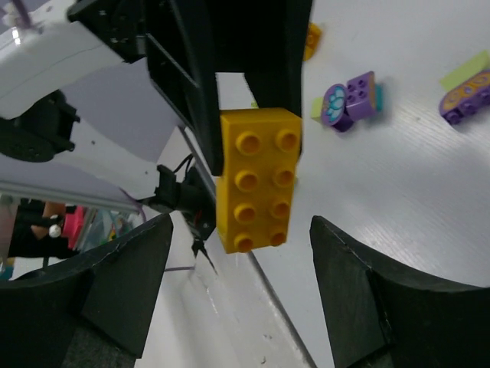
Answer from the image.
In this photo, which way should my eyes move to go from the lime green lego @ [478, 63] to the purple brick @ [361, 87], right or left?
=> left
Turning the photo 90 degrees so its right edge becomes the bottom, would the studded purple lego @ [334, 116] be below or above the gripper?
=> below
If the photo were cut vertically halfway between the purple brick @ [361, 87] and the lime green lego @ [478, 63], would the lime green lego @ [478, 63] be on the left or right piece?
=> right
